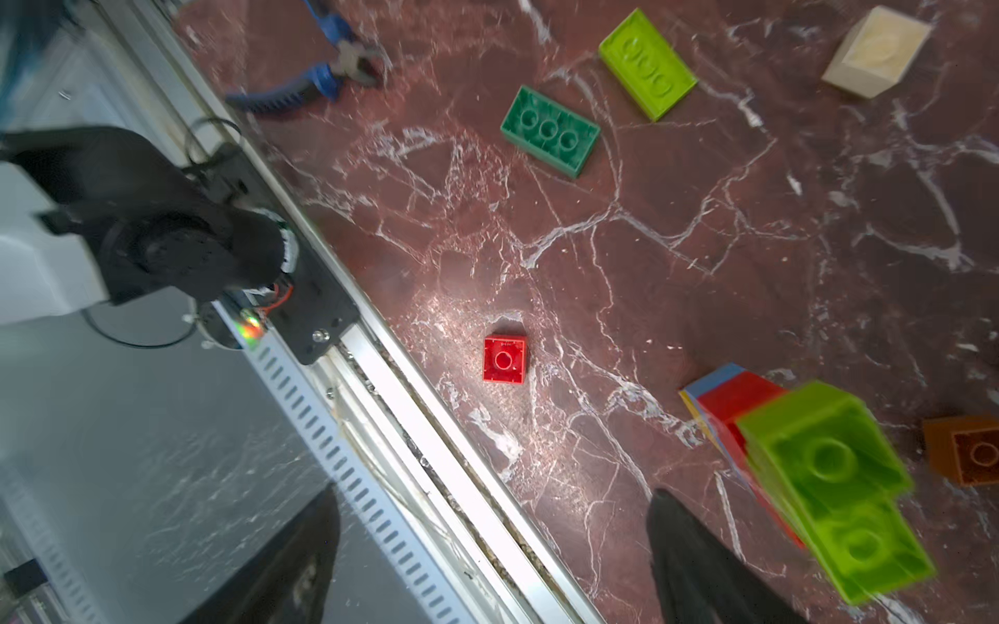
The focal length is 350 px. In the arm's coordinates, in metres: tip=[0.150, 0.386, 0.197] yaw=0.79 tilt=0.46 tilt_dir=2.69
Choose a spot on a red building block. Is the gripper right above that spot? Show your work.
Red building block: at (504, 367)
Spot straight below the gripper: (531, 366)
Offset right in the image ≈ -0.019 m
Offset up in the image ≈ 0.002 m
Image right, in the arm's axes = (cos(yaw), sin(yaw)) = (cos(0.79), sin(0.79)) = (0.704, 0.710)
Image up, in the arm's axes = (-sin(yaw), cos(yaw)) = (-0.710, 0.704)
Move = offset right × image right + offset up × image up = -0.019 × (0.704, 0.710) + 0.002 × (-0.710, 0.704) = (-0.015, -0.012) m
New position = tip + move = (0.150, 0.386) + (-0.015, -0.012) = (0.135, 0.374) m
Length of the move = √((-0.015)² + (-0.012)²) = 0.019 m
Lined up (within 0.02 m)? 0.019 < 0.02, so yes
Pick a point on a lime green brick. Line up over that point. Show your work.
Lime green brick: at (640, 57)
Spot straight below the gripper: (531, 366)
Offset right in the image ≈ 0.075 m
Offset up in the image ≈ 0.208 m
Image right, in the arm's axes = (cos(yaw), sin(yaw)) = (cos(0.79), sin(0.79)) = (0.704, 0.710)
Image up, in the arm's axes = (-sin(yaw), cos(yaw)) = (-0.710, 0.704)
Move = offset right × image right + offset up × image up = 0.075 × (0.704, 0.710) + 0.208 × (-0.710, 0.704) = (-0.095, 0.200) m
New position = tip + move = (0.150, 0.386) + (-0.095, 0.200) = (0.055, 0.586) m
Length of the move = √((-0.095)² + 0.200²) = 0.221 m
Lined up to begin with (within 0.02 m)? 0.221 ≥ 0.02, so no
